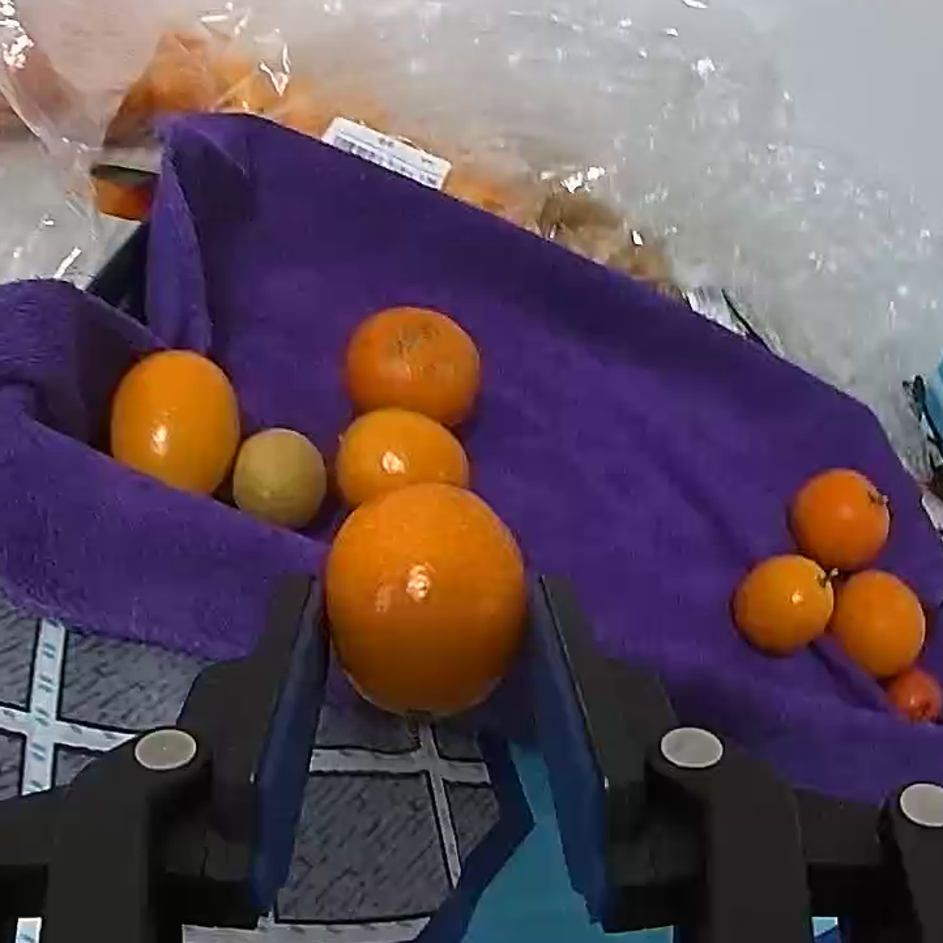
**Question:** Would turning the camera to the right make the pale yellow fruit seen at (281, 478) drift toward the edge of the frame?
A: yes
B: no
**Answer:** A

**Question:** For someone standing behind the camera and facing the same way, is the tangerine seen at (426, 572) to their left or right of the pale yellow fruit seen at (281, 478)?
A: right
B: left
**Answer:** A

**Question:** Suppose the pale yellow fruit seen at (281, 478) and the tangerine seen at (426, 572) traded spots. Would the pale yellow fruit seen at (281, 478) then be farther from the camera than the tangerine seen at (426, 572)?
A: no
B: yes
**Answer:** A

